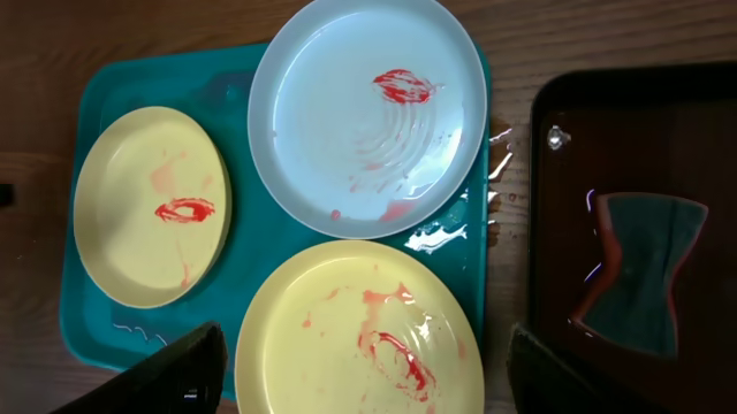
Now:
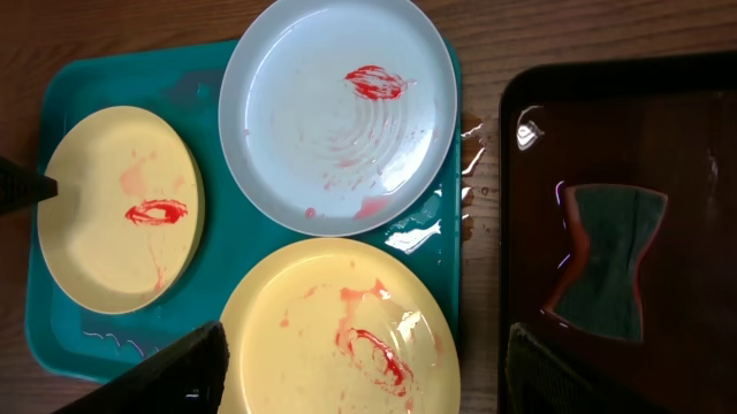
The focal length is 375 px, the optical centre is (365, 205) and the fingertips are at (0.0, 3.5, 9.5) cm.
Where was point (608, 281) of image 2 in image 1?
[641, 293]
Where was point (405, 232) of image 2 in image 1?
[430, 236]
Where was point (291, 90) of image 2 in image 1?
[320, 92]
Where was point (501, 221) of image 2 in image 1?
[529, 228]
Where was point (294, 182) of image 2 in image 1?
[320, 184]
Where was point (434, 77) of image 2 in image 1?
[463, 81]
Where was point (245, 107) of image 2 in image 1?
[274, 109]
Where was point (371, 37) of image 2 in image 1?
[400, 40]
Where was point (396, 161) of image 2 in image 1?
[423, 165]
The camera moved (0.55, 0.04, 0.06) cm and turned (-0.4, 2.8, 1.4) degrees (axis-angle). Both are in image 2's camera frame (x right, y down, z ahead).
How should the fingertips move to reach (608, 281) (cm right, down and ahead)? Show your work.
In image 1: (641, 293)
Lens distortion: small
Without the rotation = (641, 293) rotated by (0.4, -2.8, -1.4) degrees = (615, 281)
Parallax in x = 615 - 608 = 7 px, too small to triangulate
Depth ~ 23.9 cm
Right of the camera ~ 15.7 cm
Down from the camera ~ 4.9 cm
Offset = (right, down, depth) - fingertips = (15.7, 4.9, 23.9) - (0.0, 3.5, 9.5) = (15.7, 1.4, 14.4) cm
Between the fingers? no
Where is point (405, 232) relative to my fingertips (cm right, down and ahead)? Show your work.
In image 1: (430, 236)
Lens distortion: small
Without the rotation = (430, 236) rotated by (0.4, -2.8, -1.4) degrees = (412, 232)
Parallax in x = 412 - 405 = 7 px, too small to triangulate
Depth ~ 27.9 cm
Right of the camera = (x - centre x) * depth / focal length = (405 - 365) * 27.9 / 375 = 3.0 cm
Down from the camera = (y - centre y) * depth / focal length = (232 - 205) * 27.9 / 375 = 2.0 cm
Offset = (right, down, depth) - fingertips = (3.0, 2.0, 27.9) - (0.0, 3.5, 9.5) = (3.0, -1.5, 18.4) cm
Between the fingers? no
